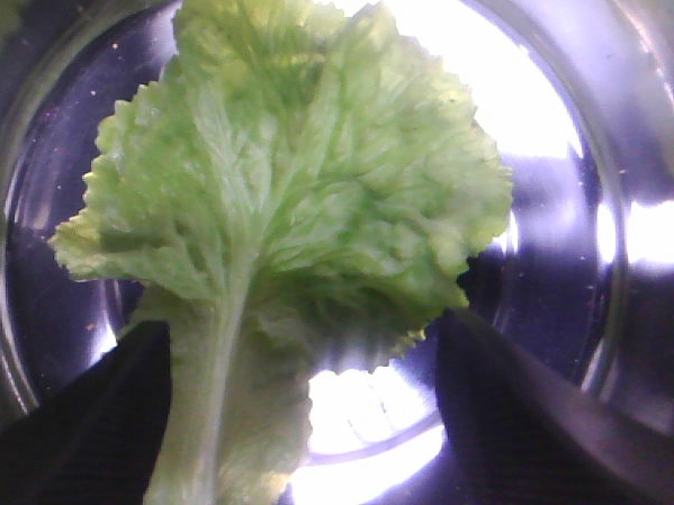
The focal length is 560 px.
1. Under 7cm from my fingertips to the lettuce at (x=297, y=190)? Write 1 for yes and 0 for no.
1
